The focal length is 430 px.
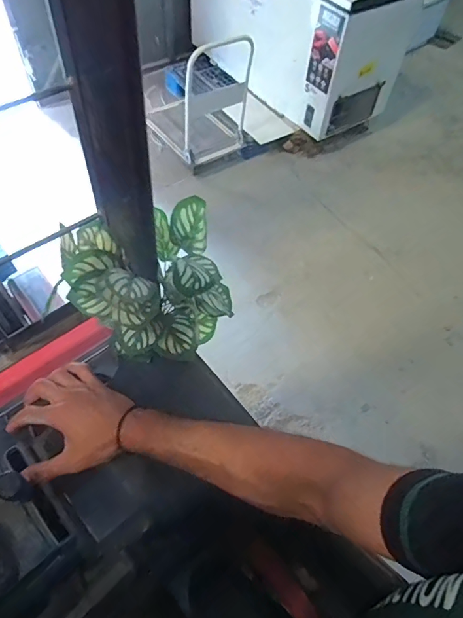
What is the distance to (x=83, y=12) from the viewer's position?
330mm

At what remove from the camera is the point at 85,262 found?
0.558 metres

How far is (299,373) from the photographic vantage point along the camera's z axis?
224.5 cm

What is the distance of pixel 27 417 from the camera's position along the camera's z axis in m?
0.522

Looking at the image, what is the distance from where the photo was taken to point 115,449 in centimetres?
50.2

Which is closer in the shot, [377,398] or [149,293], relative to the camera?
[149,293]

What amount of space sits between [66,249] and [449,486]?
1.788ft

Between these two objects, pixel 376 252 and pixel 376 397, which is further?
pixel 376 252

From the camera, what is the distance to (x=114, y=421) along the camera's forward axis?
20.67 inches

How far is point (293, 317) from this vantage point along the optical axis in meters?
2.433

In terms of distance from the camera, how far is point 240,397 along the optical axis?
7.108ft

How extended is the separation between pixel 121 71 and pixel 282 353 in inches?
79.90

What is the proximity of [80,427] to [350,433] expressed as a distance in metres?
1.836

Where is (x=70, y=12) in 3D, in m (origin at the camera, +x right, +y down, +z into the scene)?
(-0.128, -0.236, 0.341)

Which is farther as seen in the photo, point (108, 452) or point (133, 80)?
point (108, 452)

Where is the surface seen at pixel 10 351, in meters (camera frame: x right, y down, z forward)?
(-0.334, 0.065, 0.649)

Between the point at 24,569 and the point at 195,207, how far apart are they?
47.6 centimetres

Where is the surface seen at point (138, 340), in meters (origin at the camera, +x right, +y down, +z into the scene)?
(-0.127, 0.043, 0.587)

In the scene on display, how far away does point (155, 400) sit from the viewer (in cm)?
59.8

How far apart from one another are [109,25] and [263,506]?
455mm

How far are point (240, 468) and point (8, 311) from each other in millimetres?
1762

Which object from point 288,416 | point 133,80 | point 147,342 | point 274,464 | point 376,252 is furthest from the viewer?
point 376,252

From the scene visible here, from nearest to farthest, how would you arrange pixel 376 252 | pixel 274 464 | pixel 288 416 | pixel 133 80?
1. pixel 133 80
2. pixel 274 464
3. pixel 288 416
4. pixel 376 252
